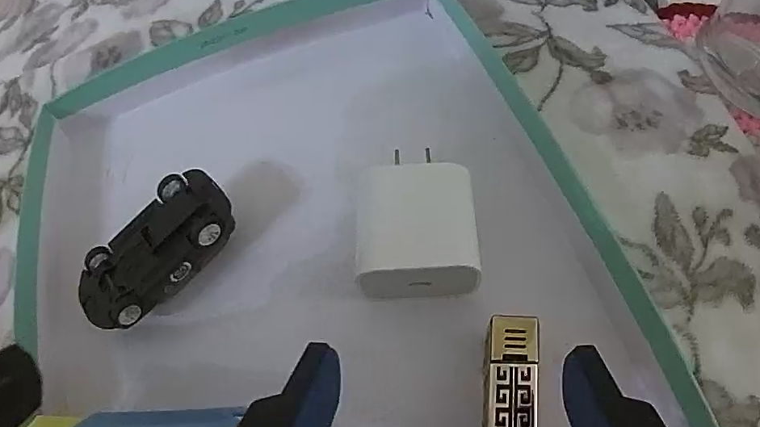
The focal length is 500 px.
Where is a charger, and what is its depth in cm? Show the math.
Pixel: (417, 234)
Opposite edges: (413, 164), (419, 295)
Size in pixels = √((419 - 413)² + (295 - 164)²) = 131 px
Physical size ≈ 4.7 cm
Distance from the camera = focal length × physical size / size in pixels = 500 × 4.7 / 131 = 17.9 cm
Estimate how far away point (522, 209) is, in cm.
20.2
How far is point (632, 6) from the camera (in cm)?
28.1
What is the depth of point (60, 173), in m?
0.207
